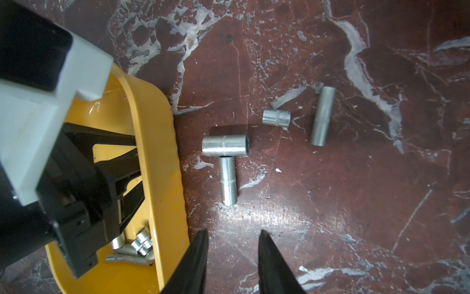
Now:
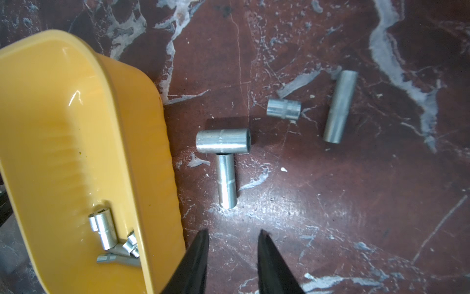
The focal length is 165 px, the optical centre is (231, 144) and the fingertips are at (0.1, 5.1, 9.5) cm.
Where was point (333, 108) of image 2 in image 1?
[317, 117]
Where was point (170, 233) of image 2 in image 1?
[177, 232]
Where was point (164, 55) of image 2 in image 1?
[175, 73]
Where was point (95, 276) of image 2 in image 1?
[104, 275]
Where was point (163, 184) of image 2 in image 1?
[172, 185]
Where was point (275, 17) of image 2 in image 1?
[268, 43]
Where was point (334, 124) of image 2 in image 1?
[319, 130]
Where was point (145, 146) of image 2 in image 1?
[159, 149]
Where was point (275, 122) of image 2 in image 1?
[270, 129]
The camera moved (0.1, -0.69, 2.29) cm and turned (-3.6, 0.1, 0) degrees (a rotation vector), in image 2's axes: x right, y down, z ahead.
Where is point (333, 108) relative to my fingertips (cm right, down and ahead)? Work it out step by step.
Same point in image 1: (317, 117)
Lens distortion: small
Corrected for the turn = (317, 117) rotated by (3.6, -0.1, 0) degrees = (318, 106)
Disparity in x = 318 − 333 = -15 px
Pixels from centre = 318 − 231 = 87 px
Depth = (focal length × move right − pixels from centre × move ahead) / disparity = (165 × 0.1 − 87 × 2.29) / (-15) = (16.5 − 199.23) / (-15) = -182.73 / (-15) = 12.2 cm
Right of the camera ≈ 7.6 cm
Down from the camera ≈ -2.4 cm
Offset = (right, down, depth) − fingertips = (7.6, -2.4, 12.2) − (0.1, 5.1, 9.5) = (7.5, -7.5, 2.7) cm
Is that point where the fingertips would close? no
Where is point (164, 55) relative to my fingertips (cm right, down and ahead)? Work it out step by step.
Same point in image 1: (175, 73)
Lens distortion: small
Corrected for the turn = (175, 73) rotated by (3.6, -0.1, 0) degrees = (173, 60)
Disparity in x = 173 − 164 = 9 px, too small to triangulate
Estimated depth ≈ 16.0 cm
Right of the camera ≈ -6.5 cm
Down from the camera ≈ -8.0 cm
Offset = (right, down, depth) − fingertips = (-6.5, -8.0, 16.0) − (0.1, 5.1, 9.5) = (-6.6, -13.1, 6.5) cm
Is that point where the fingertips would close? no
